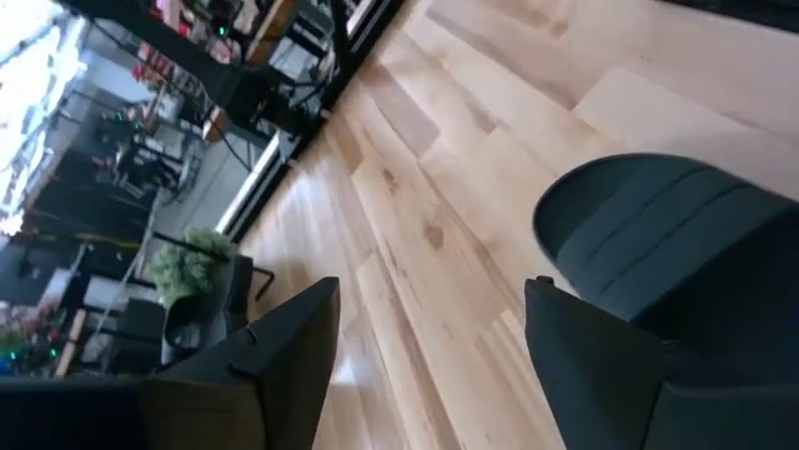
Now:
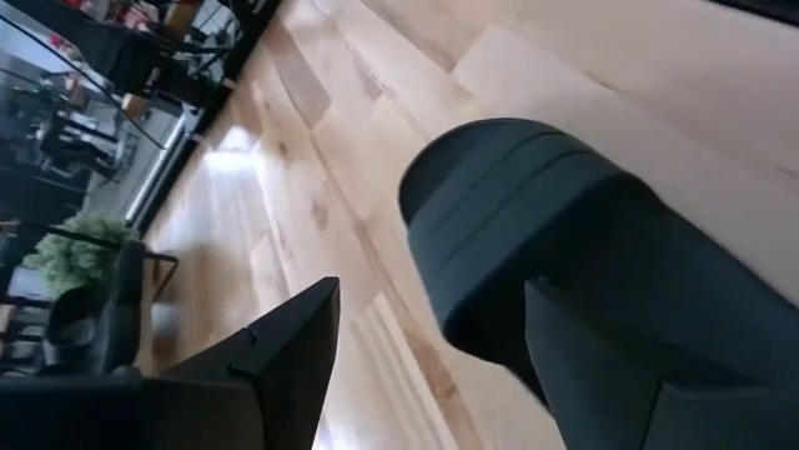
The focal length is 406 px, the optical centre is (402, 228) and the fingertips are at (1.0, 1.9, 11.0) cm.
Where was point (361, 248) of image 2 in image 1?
[483, 268]
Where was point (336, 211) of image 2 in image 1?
[452, 234]
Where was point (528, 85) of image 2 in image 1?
[662, 124]
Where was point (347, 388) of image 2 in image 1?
[475, 396]
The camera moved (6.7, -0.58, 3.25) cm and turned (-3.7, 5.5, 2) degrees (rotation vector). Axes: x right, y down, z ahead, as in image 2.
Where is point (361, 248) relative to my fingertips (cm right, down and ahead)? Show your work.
Match in image 1: (483, 268)
Lens distortion: small
With the camera's turn undone = (483, 268) rotated by (3.7, -5.5, -2) degrees = (444, 239)
Parallax in x = 444 - 361 = 83 px
Pixels from centre = 444 - 402 = 42 px
Depth = (focal length * move right - pixels from centre * move ahead) / parallax = (406 * 6.7 - 42 * 3.25) / 83 = (2720.2 - 136.5) / 83 = 2583.7 / 83 = 31.1 cm
Right of the camera = (x - centre x) * depth / focal length = (361 - 402) * 31.1 / 406 = -3.1 cm
Down from the camera = (y - centre y) * depth / focal length = (248 - 228) * 31.1 / 406 = 1.5 cm
Offset = (right, down, depth) - fingertips = (-3.1, 1.5, 31.1) - (1.0, 1.9, 11.0) = (-4.1, -0.4, 20.1) cm
Between the fingers? no
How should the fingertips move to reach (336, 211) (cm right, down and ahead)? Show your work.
Match in image 1: (452, 234)
Lens distortion: small
With the camera's turn undone = (452, 234) rotated by (3.7, -5.5, -2) degrees = (413, 207)
Parallax in x = 413 - 336 = 77 px
Pixels from centre = 413 - 402 = 11 px
Depth = (focal length * move right - pixels from centre * move ahead) / parallax = (406 * 6.7 - 11 * 3.25) / 77 = (2720.2 - 35.75) / 77 = 2684.45 / 77 = 34.9 cm
Right of the camera = (x - centre x) * depth / focal length = (336 - 402) * 34.9 / 406 = -5.7 cm
Down from the camera = (y - centre y) * depth / focal length = (211 - 228) * 34.9 / 406 = -1.5 cm
Offset = (right, down, depth) - fingertips = (-5.7, -1.5, 34.9) - (1.0, 1.9, 11.0) = (-6.7, -3.4, 23.9) cm
Between the fingers? no
